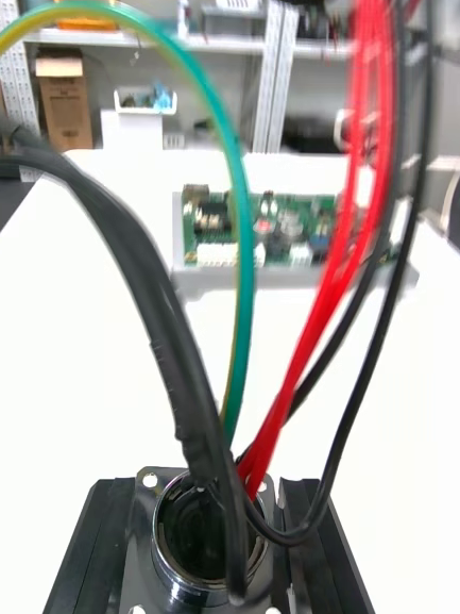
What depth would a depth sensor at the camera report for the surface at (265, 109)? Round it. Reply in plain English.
Looks like 237 centimetres.
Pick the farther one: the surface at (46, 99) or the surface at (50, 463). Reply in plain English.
I think the surface at (46, 99).
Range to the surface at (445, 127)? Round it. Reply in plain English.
The camera is 136 centimetres from the surface at (445, 127).
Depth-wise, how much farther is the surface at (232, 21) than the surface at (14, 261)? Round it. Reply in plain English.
Roughly 161 centimetres farther from the camera.
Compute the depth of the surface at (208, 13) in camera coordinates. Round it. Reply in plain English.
That's 213 centimetres.
